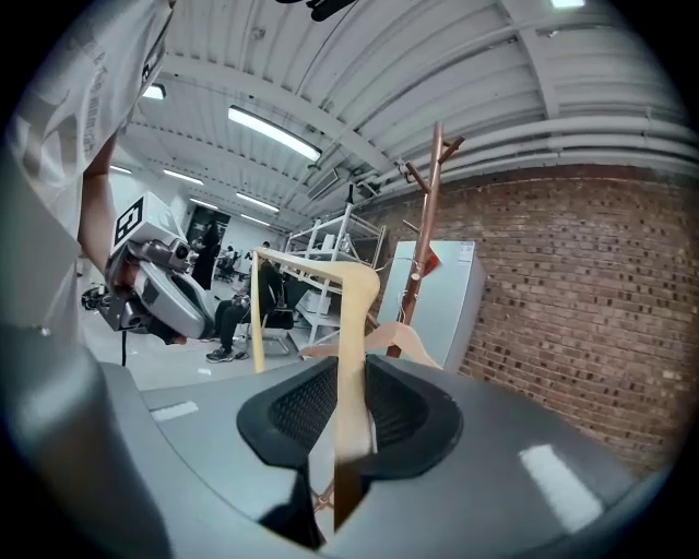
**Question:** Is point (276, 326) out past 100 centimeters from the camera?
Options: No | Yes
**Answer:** Yes

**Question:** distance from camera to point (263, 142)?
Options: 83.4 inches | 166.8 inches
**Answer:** 83.4 inches

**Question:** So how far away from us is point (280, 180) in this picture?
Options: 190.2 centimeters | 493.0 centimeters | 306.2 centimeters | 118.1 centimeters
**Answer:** 306.2 centimeters

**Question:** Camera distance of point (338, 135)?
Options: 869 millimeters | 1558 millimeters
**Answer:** 1558 millimeters

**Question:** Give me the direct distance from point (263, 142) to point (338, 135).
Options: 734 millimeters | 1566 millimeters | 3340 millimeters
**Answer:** 1566 millimeters

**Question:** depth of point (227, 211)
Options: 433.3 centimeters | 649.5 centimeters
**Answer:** 433.3 centimeters

